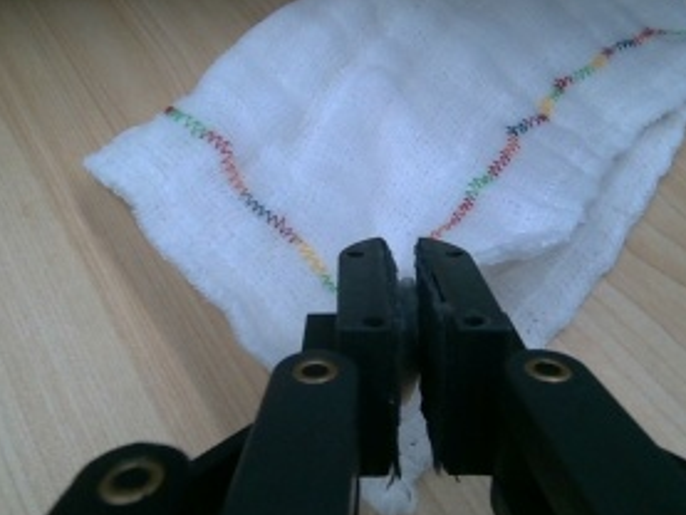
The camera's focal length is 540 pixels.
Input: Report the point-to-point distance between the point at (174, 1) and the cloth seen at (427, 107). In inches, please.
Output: 4.4 inches
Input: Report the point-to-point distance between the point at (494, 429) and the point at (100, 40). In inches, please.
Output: 7.7 inches
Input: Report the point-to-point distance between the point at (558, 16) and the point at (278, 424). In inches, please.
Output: 8.2 inches
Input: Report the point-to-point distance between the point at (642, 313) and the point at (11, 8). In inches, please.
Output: 9.7 inches
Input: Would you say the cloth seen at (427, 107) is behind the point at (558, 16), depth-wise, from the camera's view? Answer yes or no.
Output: No
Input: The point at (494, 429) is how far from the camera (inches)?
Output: 2.9 inches
